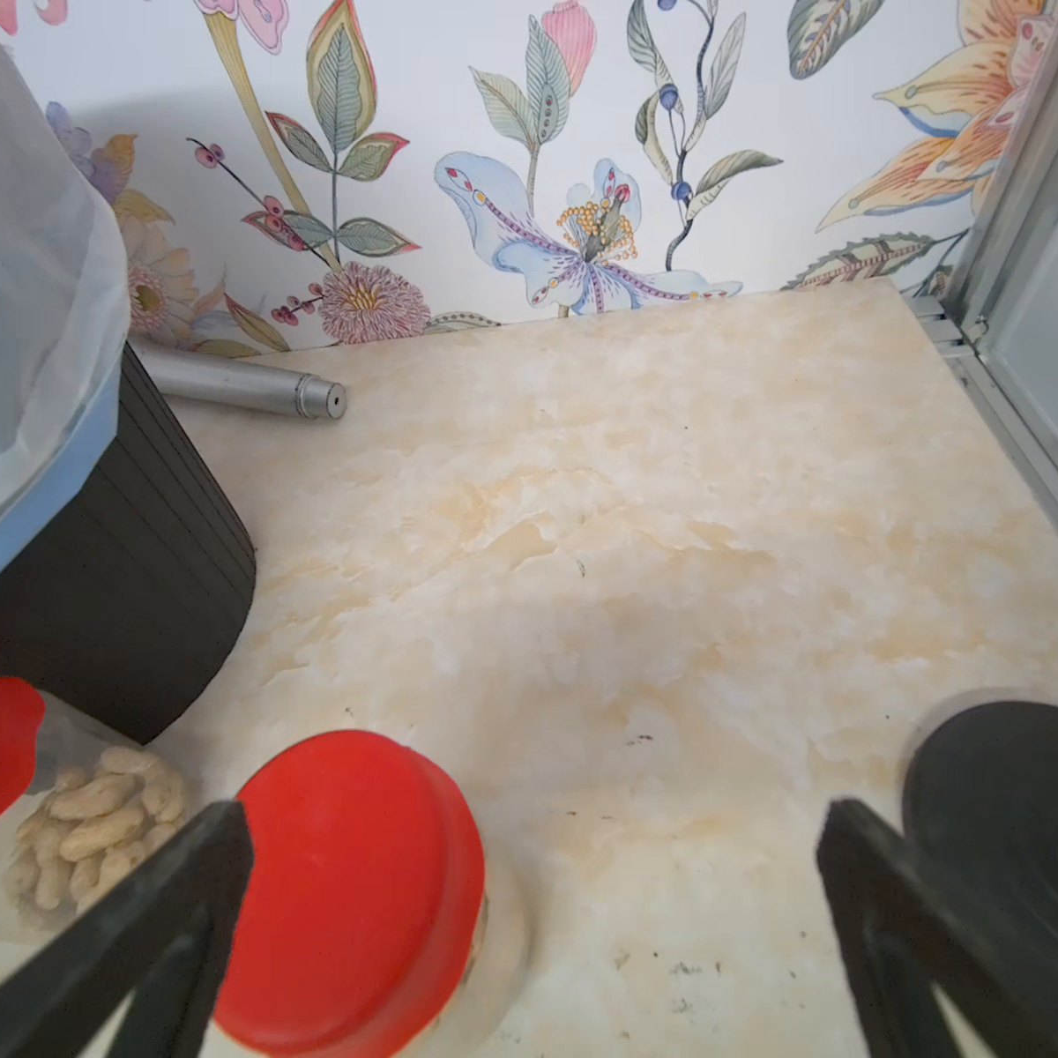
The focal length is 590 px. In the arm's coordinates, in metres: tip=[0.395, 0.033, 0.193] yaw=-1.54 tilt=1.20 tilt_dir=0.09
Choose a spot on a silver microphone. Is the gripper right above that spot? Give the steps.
Silver microphone: pixel (246, 384)
Where the gripper would land: (599, 982)
Offset right in the image ≈ -0.241 m
Offset up in the image ≈ 0.336 m
Image right, in the arm's axes = (cos(yaw), sin(yaw)) = (cos(-1.54), sin(-1.54)) = (0.031, -1.000)
Image up, in the arm's axes = (-sin(yaw), cos(yaw)) = (1.000, 0.031)
Move = offset right * image right + offset up * image up = -0.241 * (0.031, -1.000) + 0.336 * (1.000, 0.031) = (0.329, 0.251) m
Goal = tip + move = (0.395, 0.033) + (0.329, 0.251) = (0.724, 0.284) m
Length of the move = sqrt(0.329^2 + 0.251^2) = 0.414 m
Lined up (within 0.02 m)? 0.414 >= 0.02, so no
